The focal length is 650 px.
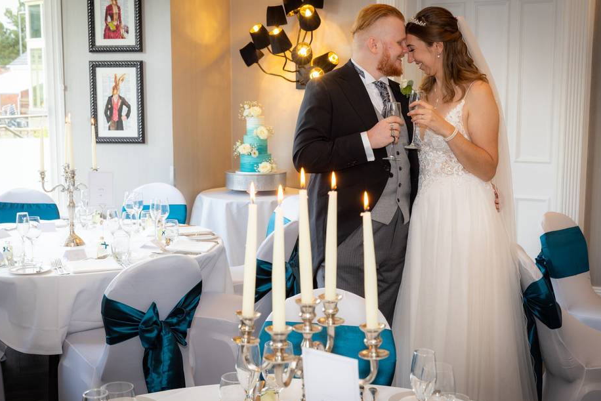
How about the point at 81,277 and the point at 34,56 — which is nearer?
the point at 81,277

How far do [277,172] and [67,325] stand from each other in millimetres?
2807

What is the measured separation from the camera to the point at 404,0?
5.26m

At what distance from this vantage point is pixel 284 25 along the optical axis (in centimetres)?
566

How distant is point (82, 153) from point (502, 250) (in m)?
3.65

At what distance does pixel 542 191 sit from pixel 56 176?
3.89m

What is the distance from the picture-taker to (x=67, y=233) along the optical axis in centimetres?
355

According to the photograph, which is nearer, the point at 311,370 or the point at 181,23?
the point at 311,370

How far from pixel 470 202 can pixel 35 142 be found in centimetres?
375

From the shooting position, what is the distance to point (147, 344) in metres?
2.37

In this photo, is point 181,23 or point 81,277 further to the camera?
point 181,23

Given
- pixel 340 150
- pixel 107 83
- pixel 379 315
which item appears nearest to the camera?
pixel 379 315

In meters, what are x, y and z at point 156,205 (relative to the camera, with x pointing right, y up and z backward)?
(-0.74, -0.02, -3.34)

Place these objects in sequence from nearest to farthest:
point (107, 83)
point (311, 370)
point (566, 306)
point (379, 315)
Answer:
point (311, 370) → point (379, 315) → point (566, 306) → point (107, 83)

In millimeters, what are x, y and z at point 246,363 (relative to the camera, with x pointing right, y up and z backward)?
(-98, -294, -1173)

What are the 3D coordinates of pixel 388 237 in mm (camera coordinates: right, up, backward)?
(370, -155, -2753)

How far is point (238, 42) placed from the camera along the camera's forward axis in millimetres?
5990

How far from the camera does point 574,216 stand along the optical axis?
16.3ft

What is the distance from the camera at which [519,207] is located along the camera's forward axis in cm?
527

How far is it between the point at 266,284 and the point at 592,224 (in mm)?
3181

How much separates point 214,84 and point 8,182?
1.89 meters

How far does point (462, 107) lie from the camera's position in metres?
2.77

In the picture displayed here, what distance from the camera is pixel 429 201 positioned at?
277 centimetres
